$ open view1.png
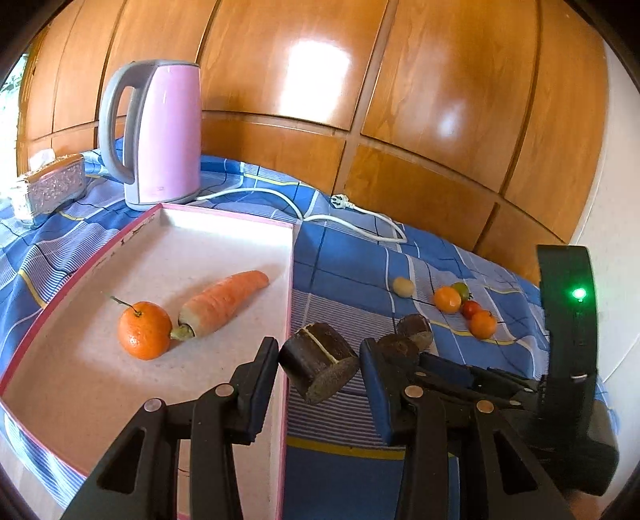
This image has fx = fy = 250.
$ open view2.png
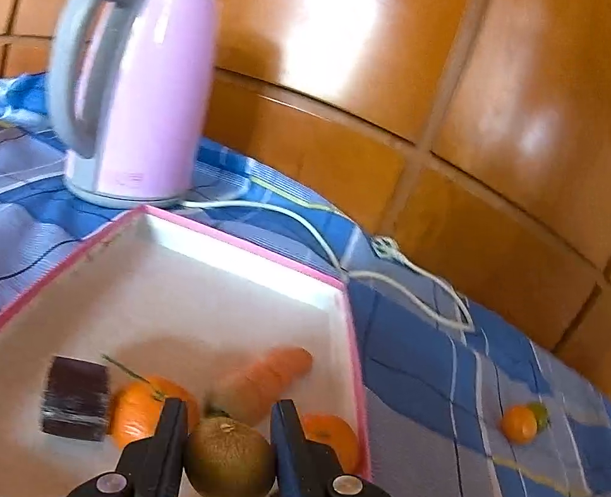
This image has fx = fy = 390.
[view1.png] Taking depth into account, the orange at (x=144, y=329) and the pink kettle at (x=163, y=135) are 29.5 cm apart.
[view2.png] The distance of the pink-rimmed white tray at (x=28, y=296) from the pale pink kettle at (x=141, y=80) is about 23.2 cm.
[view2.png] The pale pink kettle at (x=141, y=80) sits 30.7 cm from the camera.
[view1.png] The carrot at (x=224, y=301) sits 17.2 cm from the camera.
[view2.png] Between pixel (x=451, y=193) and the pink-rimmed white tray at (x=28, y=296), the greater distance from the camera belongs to pixel (x=451, y=193).
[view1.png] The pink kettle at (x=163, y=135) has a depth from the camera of 25.7 cm.
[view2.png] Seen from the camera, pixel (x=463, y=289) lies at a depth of 56.8 cm.
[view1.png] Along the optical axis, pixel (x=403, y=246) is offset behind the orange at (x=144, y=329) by 29.6 cm.
